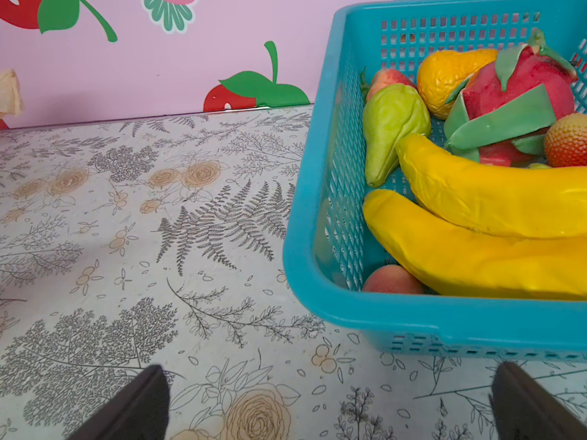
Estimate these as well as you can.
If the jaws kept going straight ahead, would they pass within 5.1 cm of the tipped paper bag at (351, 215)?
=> I'd need a view that shows the tipped paper bag, and this one doesn't.
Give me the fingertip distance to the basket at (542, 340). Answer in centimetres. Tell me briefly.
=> About 7.7 cm.
